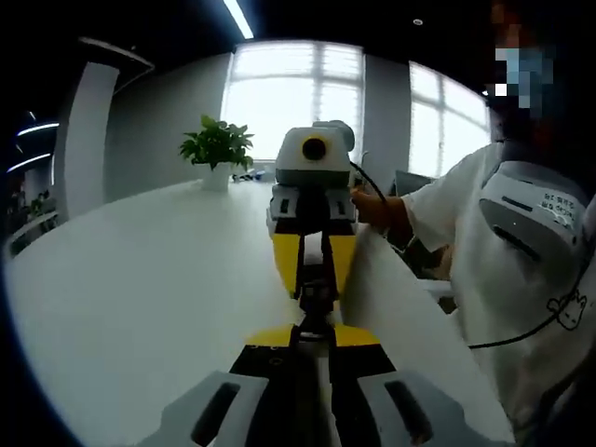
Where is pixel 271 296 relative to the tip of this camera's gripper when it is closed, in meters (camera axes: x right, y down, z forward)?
(-0.033, 0.010, 0.061)

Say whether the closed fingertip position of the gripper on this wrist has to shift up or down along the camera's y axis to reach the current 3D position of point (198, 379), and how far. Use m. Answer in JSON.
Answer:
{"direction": "down", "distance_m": 0.044}

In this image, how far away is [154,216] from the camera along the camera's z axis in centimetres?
42.0

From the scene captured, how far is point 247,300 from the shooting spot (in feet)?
0.58

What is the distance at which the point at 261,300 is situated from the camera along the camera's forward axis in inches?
7.04

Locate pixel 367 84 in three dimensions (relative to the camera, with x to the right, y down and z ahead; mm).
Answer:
(758, -1915, 1878)

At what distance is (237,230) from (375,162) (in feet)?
7.52

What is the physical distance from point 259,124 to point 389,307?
2519 mm

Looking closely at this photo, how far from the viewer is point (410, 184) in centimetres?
140.1

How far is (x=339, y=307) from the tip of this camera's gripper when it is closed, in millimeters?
62

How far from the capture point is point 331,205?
196 mm

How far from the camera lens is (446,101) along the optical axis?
1.90 m

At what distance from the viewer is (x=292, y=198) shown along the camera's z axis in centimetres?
20.5

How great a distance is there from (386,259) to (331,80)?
2.60m

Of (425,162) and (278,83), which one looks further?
(425,162)

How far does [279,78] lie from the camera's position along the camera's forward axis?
190.4cm

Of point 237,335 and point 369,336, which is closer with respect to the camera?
point 369,336

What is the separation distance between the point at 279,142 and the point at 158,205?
1.96 m

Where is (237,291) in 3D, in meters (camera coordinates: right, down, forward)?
(-0.071, 0.057, 0.188)

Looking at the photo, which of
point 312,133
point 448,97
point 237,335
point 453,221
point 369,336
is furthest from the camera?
point 448,97

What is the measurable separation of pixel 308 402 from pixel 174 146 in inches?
116.23

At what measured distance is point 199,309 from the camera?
0.15 metres

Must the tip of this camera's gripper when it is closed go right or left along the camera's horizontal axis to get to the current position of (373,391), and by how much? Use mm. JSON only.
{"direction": "right", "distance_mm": 24}

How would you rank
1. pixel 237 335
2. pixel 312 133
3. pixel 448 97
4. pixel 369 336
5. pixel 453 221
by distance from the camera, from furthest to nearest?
pixel 448 97 > pixel 453 221 > pixel 312 133 > pixel 237 335 > pixel 369 336

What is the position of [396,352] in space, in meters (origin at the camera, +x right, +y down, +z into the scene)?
(0.068, 0.090, 0.121)

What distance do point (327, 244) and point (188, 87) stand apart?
10.174ft

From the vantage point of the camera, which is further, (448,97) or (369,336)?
(448,97)
